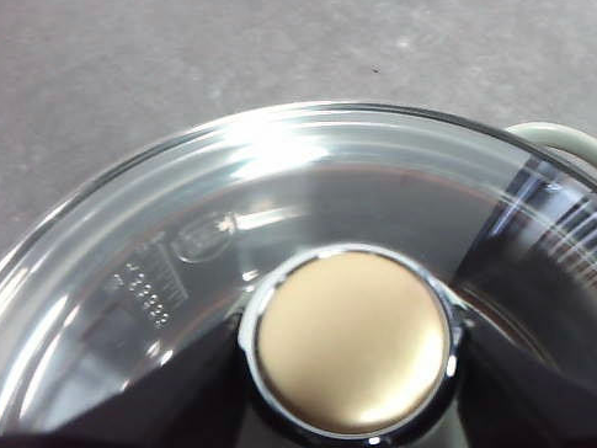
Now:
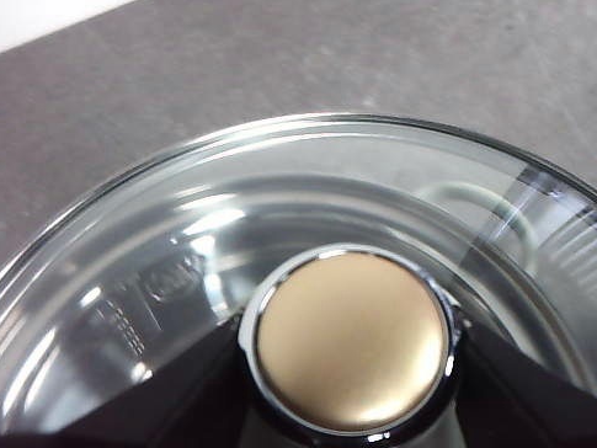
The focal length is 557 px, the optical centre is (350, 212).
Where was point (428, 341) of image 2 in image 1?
moved
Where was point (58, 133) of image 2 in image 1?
[57, 77]
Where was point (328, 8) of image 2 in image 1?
out of view
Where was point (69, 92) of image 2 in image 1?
[68, 33]
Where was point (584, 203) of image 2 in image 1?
moved
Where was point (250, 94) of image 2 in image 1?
[270, 34]
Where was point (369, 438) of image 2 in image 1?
moved
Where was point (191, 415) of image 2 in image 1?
on the gripper
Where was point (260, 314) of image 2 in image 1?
moved
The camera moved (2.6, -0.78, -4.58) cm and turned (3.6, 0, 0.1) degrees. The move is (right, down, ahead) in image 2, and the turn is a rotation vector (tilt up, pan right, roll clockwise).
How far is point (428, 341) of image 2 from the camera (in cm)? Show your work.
Same point in image 1: it moved, so can't triangulate
Depth by eye ≈ 10.0 cm
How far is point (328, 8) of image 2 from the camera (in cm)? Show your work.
Same point in image 1: out of view, so can't triangulate
Depth by eye ≈ 59.2 cm
